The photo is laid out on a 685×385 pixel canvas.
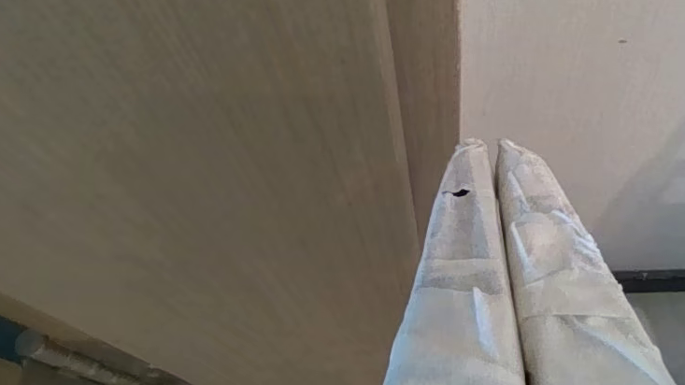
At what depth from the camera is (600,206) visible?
20.97 inches

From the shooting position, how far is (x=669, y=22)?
1.072 ft

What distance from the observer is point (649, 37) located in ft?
1.11

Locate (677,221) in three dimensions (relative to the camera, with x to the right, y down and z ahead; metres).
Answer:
(0.325, 0.028, 0.552)

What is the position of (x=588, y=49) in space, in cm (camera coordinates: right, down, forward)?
(15.0, -8.7, 35.3)

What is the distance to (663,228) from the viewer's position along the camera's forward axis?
566 mm

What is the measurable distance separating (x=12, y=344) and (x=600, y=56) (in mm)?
383

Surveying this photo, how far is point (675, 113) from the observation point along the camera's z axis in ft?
1.32

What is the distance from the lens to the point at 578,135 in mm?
433

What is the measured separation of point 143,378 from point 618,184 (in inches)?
16.19

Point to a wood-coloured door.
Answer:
[121,127]

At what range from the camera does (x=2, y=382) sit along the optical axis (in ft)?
1.18

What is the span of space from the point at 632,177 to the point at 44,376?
1.451 ft

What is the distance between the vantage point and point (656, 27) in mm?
331
